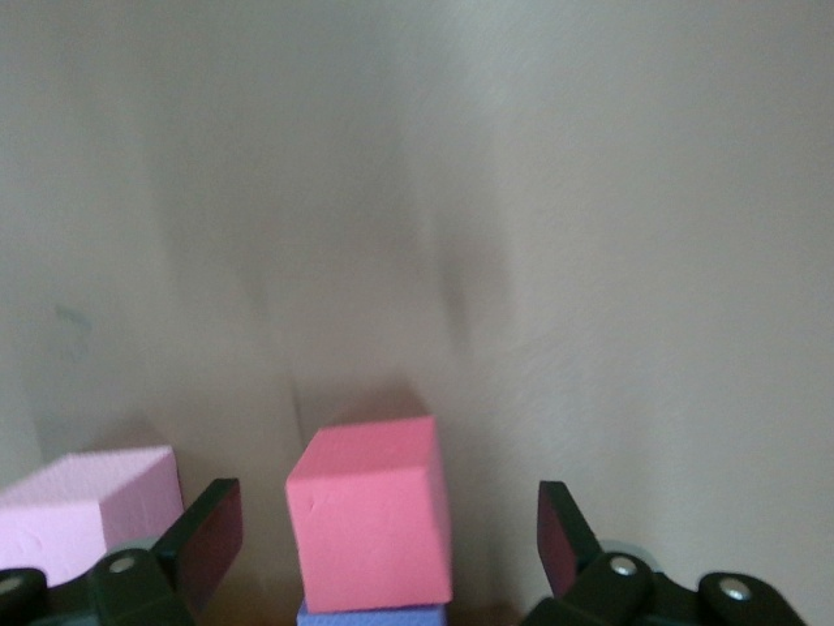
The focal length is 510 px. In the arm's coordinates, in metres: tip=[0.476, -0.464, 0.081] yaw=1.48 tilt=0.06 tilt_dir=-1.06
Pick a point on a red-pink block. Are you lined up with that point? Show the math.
Red-pink block: at (366, 488)
Where the gripper would land: (400, 461)
Error right in the image ≈ -0.012 m
Error up in the image ≈ -0.008 m
Image right, in the arm's axes = (cos(yaw), sin(yaw)) = (cos(1.48), sin(1.48)) = (0.091, 0.996)
Image up, in the arm's axes = (-sin(yaw), cos(yaw)) = (-0.996, 0.091)
Move = error right × image right + error up × image up = -0.012 × (0.091, 0.996) + (-0.008) × (-0.996, 0.091) = (0.007, -0.013) m
Goal = tip + move = (0.476, -0.464) + (0.007, -0.013) = (0.483, -0.477) m
Length of the move = √(0.007² + (-0.013)²) = 0.015 m
Lined up (within 0.02 m)? 0.015 < 0.02, so yes
